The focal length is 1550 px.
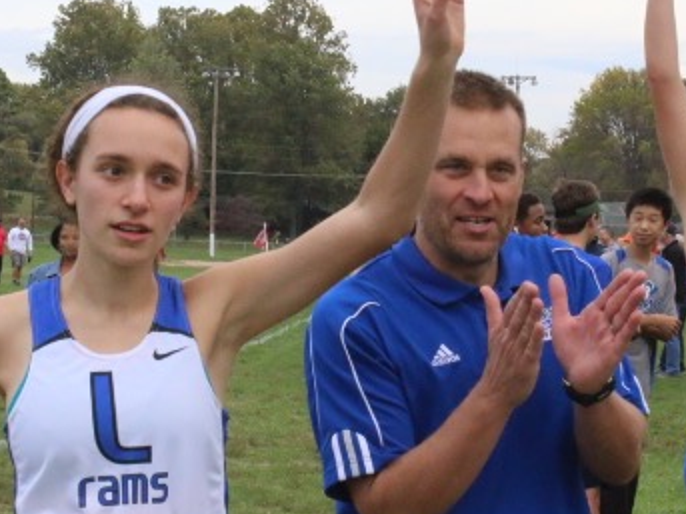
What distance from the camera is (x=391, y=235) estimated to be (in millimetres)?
3187

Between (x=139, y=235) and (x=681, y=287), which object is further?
(x=681, y=287)

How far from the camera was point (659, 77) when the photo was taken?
515 cm

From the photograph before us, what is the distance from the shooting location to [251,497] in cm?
1151

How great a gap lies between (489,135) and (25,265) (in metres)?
50.1

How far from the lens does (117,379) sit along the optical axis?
295cm

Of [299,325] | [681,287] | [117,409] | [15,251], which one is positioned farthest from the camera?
[15,251]

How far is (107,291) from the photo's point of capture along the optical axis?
3086 mm

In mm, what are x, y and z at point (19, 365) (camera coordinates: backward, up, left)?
(-3051, -212, 636)

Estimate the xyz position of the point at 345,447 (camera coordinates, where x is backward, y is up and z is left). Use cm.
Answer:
(-308, -37, 0)

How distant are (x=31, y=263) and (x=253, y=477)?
45822 millimetres

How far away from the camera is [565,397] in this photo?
3171mm

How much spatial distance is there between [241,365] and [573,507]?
18.8 m

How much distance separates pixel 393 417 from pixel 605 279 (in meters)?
0.65

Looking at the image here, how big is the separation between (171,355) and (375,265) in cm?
52

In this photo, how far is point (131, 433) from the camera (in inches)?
114

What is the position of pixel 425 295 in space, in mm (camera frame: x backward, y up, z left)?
(-3190, -78, -168)

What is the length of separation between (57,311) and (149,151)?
37 centimetres

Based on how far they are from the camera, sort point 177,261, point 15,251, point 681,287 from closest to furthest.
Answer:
point 681,287, point 15,251, point 177,261

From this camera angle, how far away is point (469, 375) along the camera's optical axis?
314 cm

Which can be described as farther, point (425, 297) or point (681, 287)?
point (681, 287)

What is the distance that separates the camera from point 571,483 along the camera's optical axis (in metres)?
3.23

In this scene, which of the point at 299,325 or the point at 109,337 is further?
the point at 299,325
